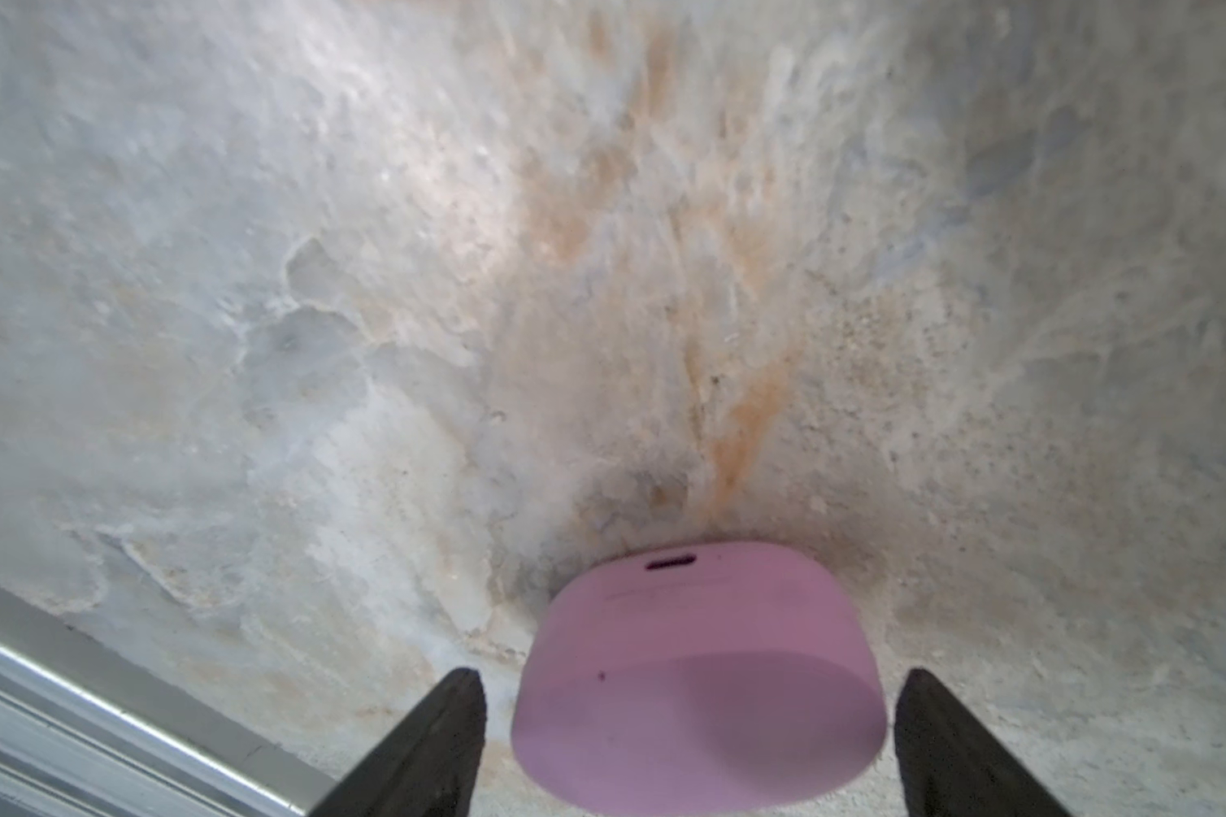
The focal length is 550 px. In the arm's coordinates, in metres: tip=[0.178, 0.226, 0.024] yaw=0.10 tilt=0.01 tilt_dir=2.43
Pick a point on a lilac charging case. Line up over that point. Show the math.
Lilac charging case: pixel (687, 607)
Spot straight below the gripper: (684, 694)
Error right in the picture: about 0.000 m
Error up in the picture: about 0.022 m
Picture right, in the arm's axes = (cos(yaw), sin(yaw)) = (cos(0.10), sin(0.10)) = (0.995, 0.100)
Picture up, in the arm's axes = (-sin(yaw), cos(yaw)) = (-0.100, 0.995)
Move = error right * picture right + error up * picture up = 0.000 * (0.995, 0.100) + 0.022 * (-0.100, 0.995) = (-0.002, 0.022) m
Goal = tip + move = (0.178, 0.226) + (-0.002, 0.022) = (0.176, 0.248) m
Distance to move = sqrt((-0.002)^2 + 0.022^2) = 0.022 m
Lined up before moving (within 0.02 m)? 0.022 >= 0.02, so no
